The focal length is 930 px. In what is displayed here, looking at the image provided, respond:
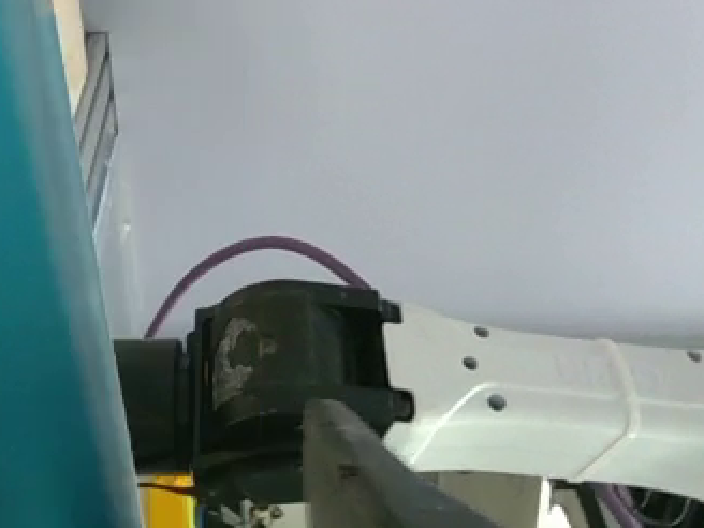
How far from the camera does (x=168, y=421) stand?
382mm

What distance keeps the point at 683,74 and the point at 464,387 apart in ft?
1.315

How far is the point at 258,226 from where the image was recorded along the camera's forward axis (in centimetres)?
74.3

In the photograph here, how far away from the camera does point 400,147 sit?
0.713 meters

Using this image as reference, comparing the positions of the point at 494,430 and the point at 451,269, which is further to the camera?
the point at 451,269

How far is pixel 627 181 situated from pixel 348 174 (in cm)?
20.9

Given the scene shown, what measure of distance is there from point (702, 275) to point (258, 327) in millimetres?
528

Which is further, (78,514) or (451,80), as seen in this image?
(451,80)

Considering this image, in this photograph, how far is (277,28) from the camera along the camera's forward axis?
2.123 feet

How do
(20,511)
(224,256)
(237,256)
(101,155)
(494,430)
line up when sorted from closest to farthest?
1. (20,511)
2. (494,430)
3. (101,155)
4. (224,256)
5. (237,256)

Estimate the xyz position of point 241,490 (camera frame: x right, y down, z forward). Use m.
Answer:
(-0.046, 0.093, 0.376)

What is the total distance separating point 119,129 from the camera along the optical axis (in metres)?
0.670

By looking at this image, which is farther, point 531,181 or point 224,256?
point 531,181

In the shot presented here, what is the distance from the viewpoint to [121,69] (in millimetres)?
648

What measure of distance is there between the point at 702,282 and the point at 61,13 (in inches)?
22.19

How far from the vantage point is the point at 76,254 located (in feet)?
0.155

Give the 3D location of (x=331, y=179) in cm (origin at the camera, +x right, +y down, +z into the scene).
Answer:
(-1.9, -6.5, 72.4)

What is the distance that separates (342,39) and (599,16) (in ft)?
0.564

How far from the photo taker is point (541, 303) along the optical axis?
811mm

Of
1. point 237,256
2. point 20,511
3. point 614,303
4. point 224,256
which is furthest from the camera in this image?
point 614,303

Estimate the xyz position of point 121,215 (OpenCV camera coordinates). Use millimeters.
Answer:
(-174, -37, 680)

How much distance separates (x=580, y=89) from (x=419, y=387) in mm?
383

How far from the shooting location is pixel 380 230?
757 mm
